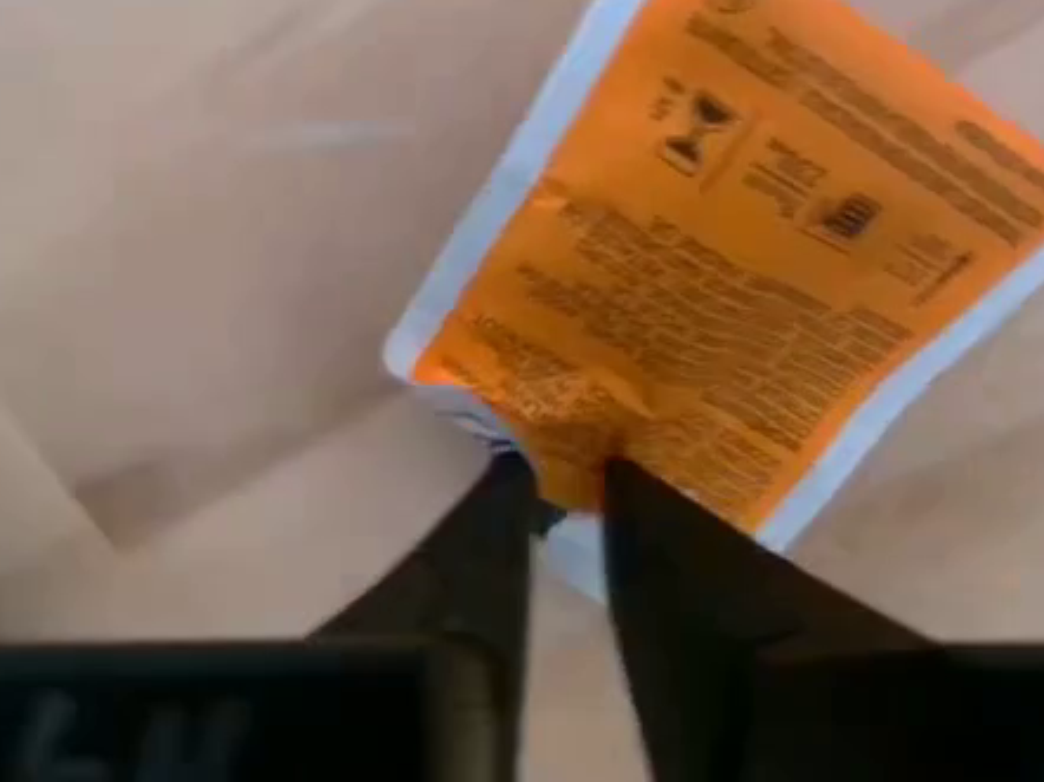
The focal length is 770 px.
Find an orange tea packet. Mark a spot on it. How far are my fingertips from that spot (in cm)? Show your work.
Where the fingertips would meet: pixel (568, 497), depth ~ 11.0 cm
Orange tea packet: pixel (766, 218), depth ~ 9.3 cm
Ahead = object depth - fingertip depth = 9.3 - 11.0 = -1.7 cm
Right of the fingertips ~ 2.3 cm
Down from the fingertips ~ -3.7 cm
Distance = sqrt(ahead**2 + right**2 + down**2) = sqrt((-1.7)**2 + 2.3**2 + (-3.7)**2) = 4.7 cm
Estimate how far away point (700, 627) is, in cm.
6.5
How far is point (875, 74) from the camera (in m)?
0.087
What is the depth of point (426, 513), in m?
0.118
